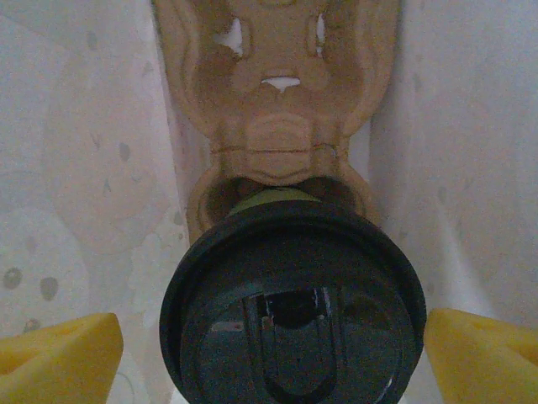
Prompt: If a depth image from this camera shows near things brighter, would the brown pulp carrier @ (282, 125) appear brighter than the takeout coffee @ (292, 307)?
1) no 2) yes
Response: 1

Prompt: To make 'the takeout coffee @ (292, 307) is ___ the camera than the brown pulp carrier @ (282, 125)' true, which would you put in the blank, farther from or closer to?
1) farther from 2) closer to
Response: 2

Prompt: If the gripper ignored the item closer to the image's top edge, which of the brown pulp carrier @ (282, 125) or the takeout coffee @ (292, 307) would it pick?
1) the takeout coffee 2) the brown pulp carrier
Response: 1

